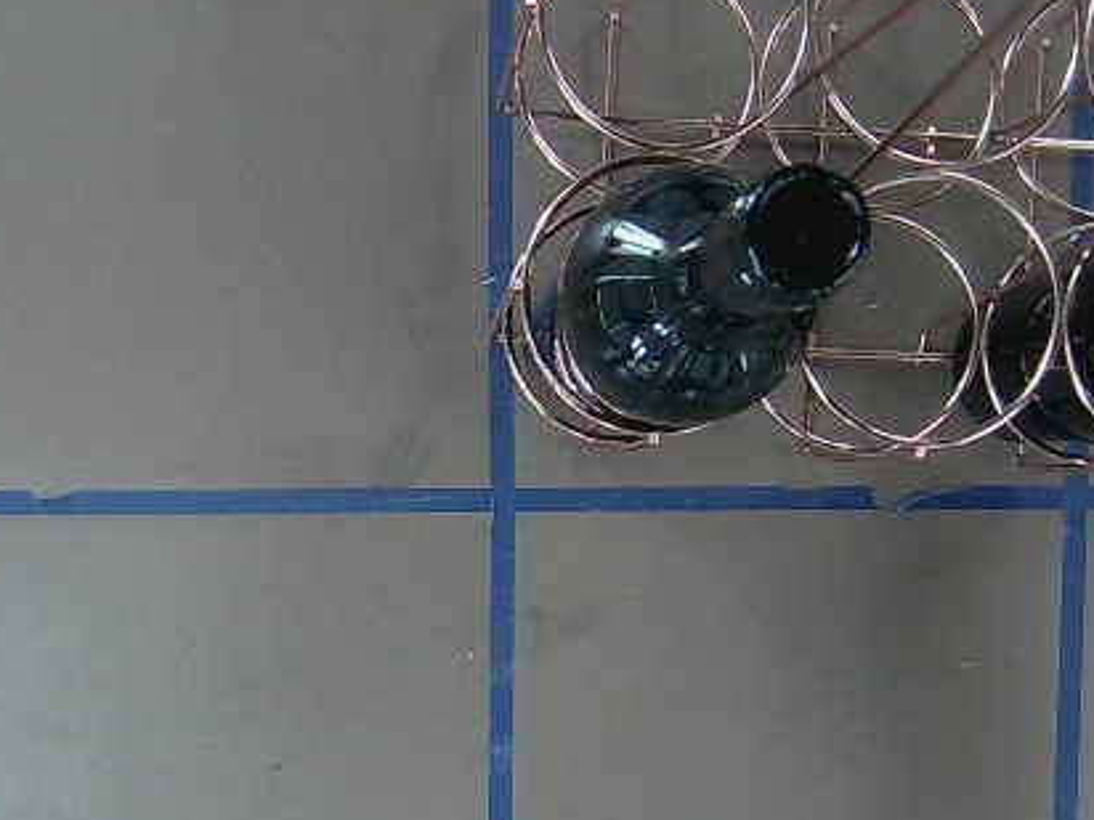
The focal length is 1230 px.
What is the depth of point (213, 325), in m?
0.494
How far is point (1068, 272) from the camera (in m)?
0.420
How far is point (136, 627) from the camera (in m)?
0.502
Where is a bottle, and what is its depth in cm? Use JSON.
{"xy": [699, 272], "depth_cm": 29.0}
